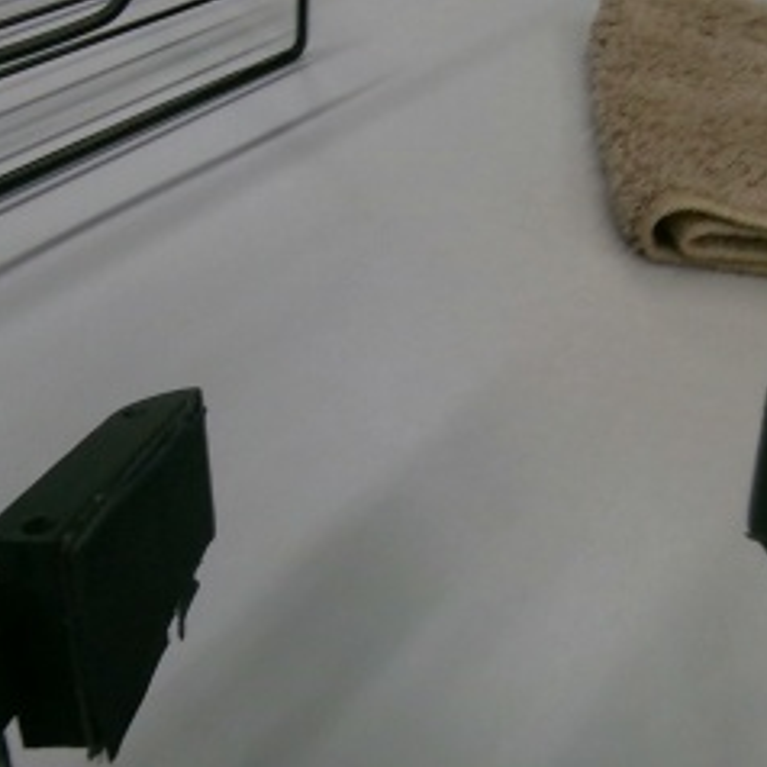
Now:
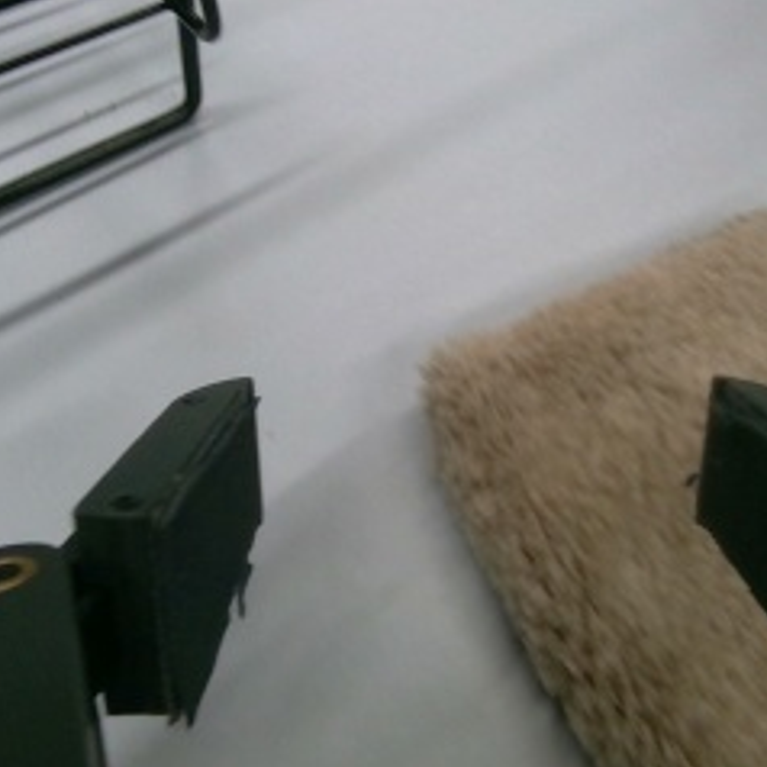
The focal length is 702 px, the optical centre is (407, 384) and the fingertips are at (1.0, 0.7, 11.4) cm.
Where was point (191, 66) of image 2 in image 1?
[303, 21]
